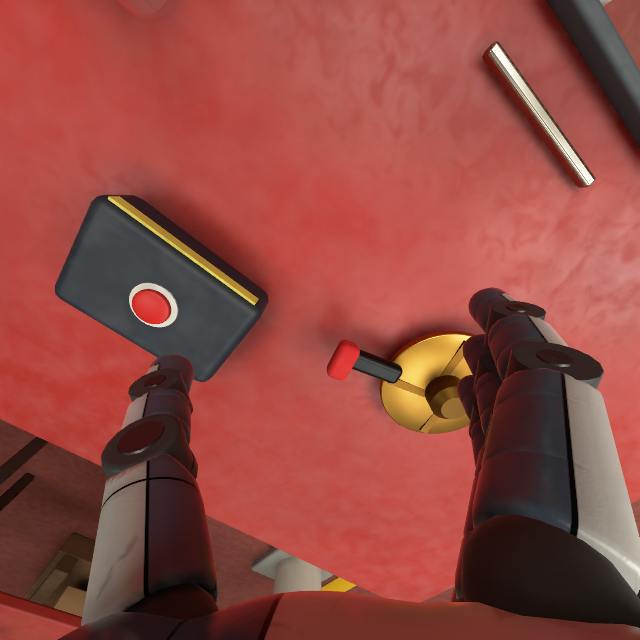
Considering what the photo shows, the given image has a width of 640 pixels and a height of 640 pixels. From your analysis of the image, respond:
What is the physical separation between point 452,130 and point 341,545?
78.2 cm

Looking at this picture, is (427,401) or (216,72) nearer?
(216,72)

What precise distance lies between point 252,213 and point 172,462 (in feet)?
0.99

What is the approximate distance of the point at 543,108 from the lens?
26.7cm

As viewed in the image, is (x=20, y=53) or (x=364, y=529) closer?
(x=20, y=53)

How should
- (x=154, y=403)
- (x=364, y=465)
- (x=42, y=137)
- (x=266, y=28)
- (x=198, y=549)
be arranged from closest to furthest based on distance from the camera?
1. (x=198, y=549)
2. (x=154, y=403)
3. (x=266, y=28)
4. (x=42, y=137)
5. (x=364, y=465)

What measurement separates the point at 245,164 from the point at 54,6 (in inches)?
8.24

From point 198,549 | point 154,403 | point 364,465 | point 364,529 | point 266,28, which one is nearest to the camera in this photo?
point 198,549

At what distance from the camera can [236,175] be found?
308 mm

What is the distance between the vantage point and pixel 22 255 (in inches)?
13.77

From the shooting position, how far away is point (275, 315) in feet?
1.24

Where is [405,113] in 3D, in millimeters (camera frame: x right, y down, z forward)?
(89, -215, 282)

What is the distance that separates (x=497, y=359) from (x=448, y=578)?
0.88m

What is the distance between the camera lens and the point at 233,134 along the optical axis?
0.29 m

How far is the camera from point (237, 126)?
0.948ft

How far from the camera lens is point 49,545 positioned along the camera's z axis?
2178 millimetres

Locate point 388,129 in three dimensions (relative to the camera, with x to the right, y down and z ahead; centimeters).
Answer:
(7.3, -20.3, 28.8)

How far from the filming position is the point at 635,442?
0.47 metres

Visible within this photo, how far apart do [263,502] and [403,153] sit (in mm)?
642

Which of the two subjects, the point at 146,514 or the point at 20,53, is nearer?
the point at 146,514

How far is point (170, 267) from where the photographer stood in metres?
0.28

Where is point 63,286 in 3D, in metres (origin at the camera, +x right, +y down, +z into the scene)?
(-0.277, -0.036, 0.293)

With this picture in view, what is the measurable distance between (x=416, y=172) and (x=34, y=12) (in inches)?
15.76
